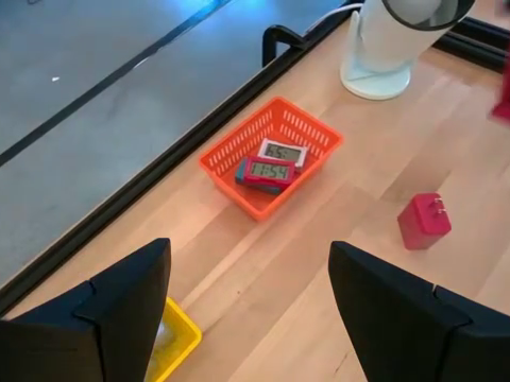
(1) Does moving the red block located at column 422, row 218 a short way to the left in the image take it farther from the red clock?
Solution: no
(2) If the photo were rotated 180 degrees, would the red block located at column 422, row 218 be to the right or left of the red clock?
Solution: left
